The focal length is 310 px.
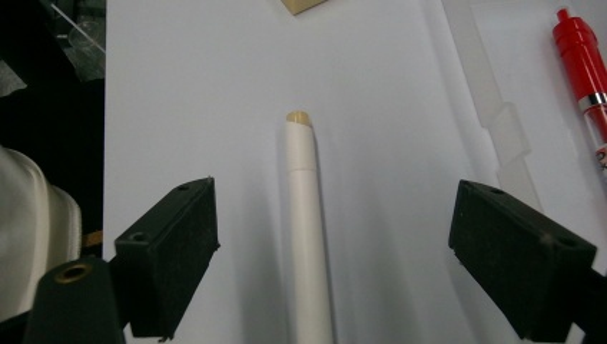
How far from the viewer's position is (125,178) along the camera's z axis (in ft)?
0.465

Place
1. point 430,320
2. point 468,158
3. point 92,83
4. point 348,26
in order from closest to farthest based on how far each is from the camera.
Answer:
point 430,320 < point 468,158 < point 348,26 < point 92,83

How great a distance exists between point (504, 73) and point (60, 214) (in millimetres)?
298

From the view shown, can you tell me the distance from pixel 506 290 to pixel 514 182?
76mm

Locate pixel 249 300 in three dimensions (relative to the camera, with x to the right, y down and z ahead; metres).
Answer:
(-0.021, 0.050, 0.121)

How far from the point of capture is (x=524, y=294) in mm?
69

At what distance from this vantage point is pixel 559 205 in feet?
0.422

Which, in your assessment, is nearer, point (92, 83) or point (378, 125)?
point (378, 125)

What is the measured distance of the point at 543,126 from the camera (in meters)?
0.142

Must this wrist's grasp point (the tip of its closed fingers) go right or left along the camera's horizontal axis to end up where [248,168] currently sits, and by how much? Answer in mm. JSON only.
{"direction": "left", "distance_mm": 33}

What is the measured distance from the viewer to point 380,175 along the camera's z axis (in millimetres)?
137

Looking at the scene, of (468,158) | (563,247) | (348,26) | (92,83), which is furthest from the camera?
(92,83)

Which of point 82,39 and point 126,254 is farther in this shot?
point 82,39

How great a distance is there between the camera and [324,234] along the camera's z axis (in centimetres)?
12.9

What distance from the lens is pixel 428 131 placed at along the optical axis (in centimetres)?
14.3

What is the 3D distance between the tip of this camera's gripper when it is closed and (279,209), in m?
0.029

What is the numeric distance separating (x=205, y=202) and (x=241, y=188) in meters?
0.052

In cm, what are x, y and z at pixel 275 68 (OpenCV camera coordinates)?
(-1.4, -5.4, 16.0)

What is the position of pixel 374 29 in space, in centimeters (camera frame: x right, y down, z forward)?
(3.9, -7.7, 16.6)

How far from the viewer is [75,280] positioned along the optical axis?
0.189 ft

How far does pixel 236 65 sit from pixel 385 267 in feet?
0.398

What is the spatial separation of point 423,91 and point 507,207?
0.296ft

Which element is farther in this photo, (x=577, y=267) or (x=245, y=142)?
(x=245, y=142)

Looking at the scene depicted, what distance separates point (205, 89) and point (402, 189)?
10.7cm

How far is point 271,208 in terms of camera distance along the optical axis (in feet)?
0.439

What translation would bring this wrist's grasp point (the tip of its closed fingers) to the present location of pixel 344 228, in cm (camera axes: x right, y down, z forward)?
(0.8, 1.5, 1.7)

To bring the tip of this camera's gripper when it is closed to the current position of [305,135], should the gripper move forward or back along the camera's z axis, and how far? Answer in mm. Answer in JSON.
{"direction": "forward", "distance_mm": 21}
